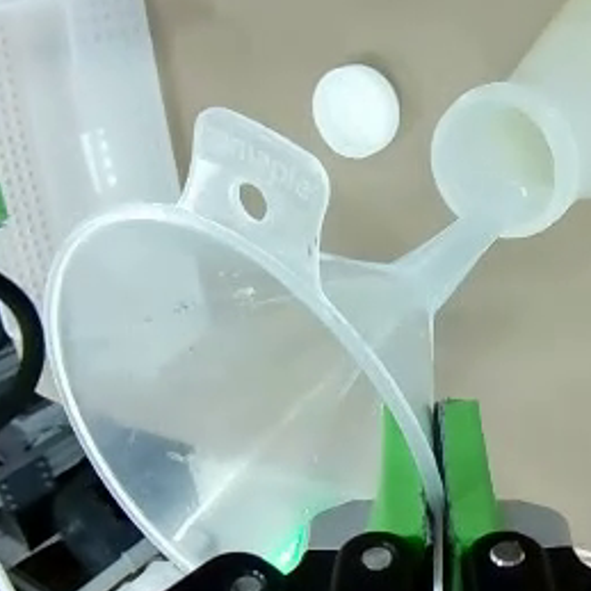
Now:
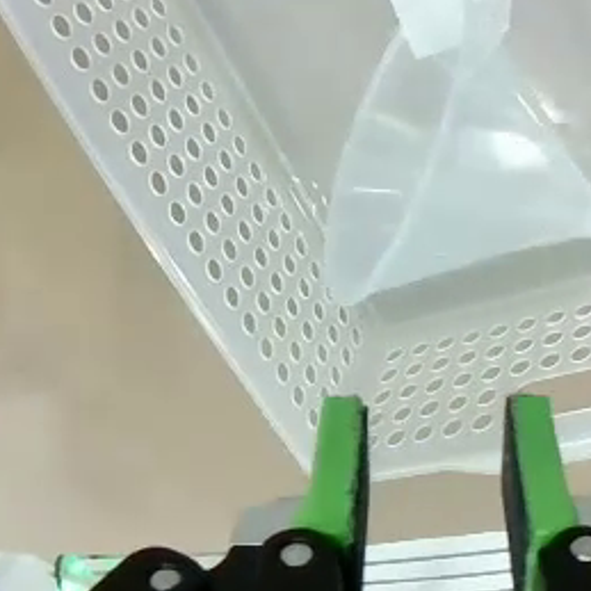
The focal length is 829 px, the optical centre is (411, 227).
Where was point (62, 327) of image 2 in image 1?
out of view
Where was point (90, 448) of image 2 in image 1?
out of view
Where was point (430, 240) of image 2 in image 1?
out of view
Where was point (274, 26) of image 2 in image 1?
out of view
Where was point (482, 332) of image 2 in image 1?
out of view
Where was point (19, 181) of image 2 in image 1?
out of view
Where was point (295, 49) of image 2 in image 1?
out of view
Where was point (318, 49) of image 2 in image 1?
out of view
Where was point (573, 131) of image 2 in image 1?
out of view
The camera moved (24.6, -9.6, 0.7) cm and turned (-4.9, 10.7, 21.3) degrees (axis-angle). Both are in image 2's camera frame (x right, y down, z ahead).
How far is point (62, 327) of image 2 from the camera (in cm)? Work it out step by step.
In image 1: out of view, so can't triangulate
Depth ≈ 41.4 cm
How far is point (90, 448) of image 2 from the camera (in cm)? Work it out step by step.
In image 1: out of view, so can't triangulate
Depth ≈ 47.1 cm
